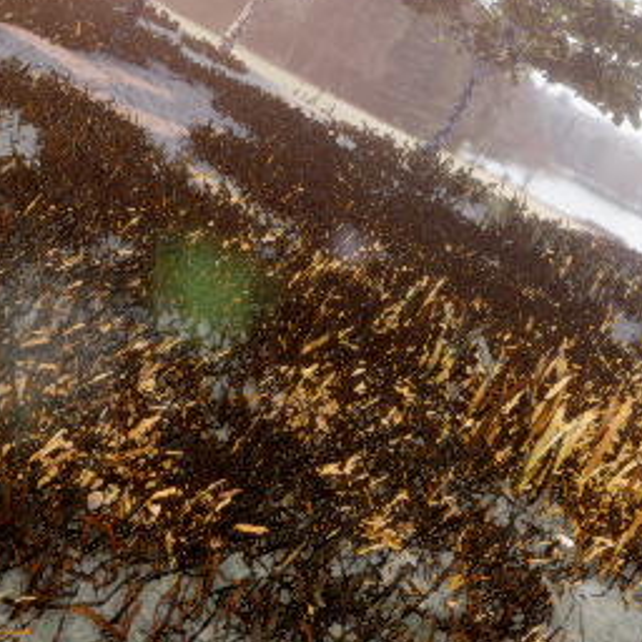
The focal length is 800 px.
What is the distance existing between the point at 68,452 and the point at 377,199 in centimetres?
1355

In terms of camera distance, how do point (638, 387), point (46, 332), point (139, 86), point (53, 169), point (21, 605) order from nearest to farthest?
point (21, 605) < point (46, 332) < point (53, 169) < point (638, 387) < point (139, 86)

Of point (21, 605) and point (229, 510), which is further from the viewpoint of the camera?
point (229, 510)

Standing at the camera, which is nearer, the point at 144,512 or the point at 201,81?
the point at 144,512

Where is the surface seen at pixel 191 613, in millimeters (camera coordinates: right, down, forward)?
(-628, 1487, 4555)

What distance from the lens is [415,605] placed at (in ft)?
17.7

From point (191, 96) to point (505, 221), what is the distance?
8.33m

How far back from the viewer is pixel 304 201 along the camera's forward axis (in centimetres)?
1333

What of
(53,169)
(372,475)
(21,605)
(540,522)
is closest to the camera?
(21,605)

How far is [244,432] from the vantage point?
638cm

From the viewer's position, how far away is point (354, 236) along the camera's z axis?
1326 cm

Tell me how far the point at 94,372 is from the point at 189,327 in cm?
220

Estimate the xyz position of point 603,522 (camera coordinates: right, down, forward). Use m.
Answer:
(2.75, 1.91, 7.69)

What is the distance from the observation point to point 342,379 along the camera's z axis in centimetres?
789

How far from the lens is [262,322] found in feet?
27.2

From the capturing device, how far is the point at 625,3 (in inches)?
1406

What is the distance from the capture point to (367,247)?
42.6 ft

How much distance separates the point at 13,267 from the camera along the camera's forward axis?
24.7 feet

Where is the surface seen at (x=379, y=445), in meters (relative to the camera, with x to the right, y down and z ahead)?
(0.57, 1.05, 7.26)

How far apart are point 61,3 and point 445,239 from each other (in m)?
12.0

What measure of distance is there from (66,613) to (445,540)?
9.05ft

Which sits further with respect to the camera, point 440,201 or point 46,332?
point 440,201

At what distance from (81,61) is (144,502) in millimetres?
14209
